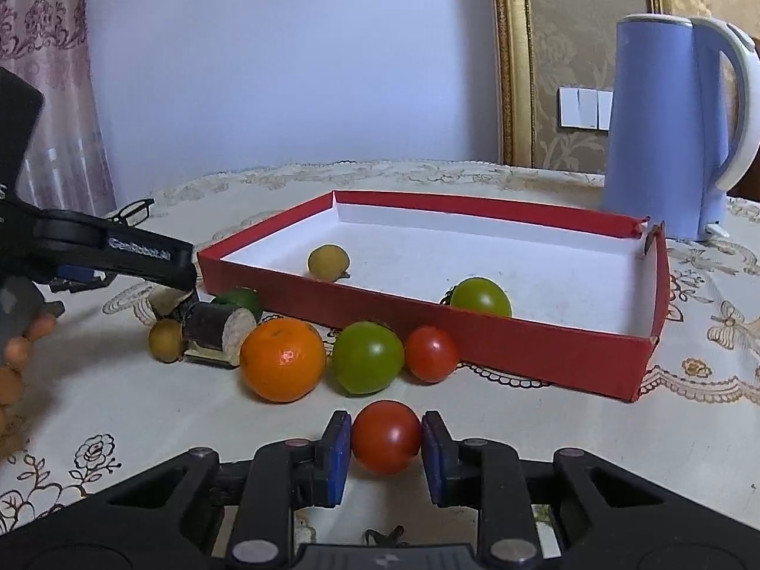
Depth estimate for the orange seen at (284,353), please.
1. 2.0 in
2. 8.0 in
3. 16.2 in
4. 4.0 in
2. 8.0 in

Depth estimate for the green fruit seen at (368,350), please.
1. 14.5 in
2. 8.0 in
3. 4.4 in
2. 8.0 in

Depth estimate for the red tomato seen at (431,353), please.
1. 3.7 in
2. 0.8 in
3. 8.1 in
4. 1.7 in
3. 8.1 in

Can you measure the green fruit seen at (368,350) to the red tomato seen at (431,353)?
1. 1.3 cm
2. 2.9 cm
2. 2.9 cm

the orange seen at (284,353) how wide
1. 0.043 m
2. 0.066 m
1. 0.043 m

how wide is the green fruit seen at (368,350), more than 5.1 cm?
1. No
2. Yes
1. No

